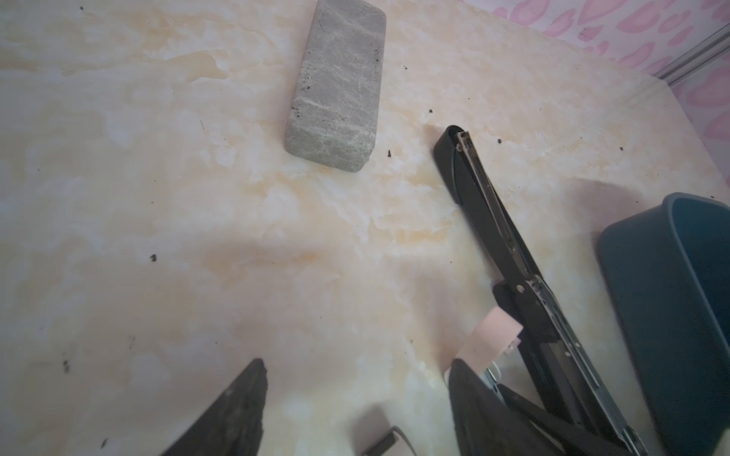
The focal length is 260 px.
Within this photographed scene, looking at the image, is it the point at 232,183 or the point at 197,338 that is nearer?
the point at 197,338

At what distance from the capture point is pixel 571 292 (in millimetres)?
250

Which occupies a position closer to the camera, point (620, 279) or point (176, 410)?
point (176, 410)

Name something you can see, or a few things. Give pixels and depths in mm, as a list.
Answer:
- tray (632, 256): 245 mm
- black stapler (493, 220): 212 mm
- grey speckled block (336, 91): 194 mm

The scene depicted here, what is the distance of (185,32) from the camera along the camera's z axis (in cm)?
21.2

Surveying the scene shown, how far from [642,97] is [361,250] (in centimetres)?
64.1

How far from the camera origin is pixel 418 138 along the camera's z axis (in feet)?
0.836

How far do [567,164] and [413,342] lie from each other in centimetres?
30.4

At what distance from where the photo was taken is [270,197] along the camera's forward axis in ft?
0.614

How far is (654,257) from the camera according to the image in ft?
0.749

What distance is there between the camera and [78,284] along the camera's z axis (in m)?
0.138

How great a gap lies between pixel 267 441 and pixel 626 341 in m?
0.335

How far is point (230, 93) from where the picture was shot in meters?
0.206

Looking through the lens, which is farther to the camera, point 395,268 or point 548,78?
point 548,78

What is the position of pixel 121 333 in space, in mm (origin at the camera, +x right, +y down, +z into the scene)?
(-126, 53, 137)

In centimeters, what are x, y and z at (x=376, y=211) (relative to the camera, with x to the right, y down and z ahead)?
(1.8, -1.2, 21.1)

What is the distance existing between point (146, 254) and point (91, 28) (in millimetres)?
172

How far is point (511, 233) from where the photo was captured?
21.3 centimetres
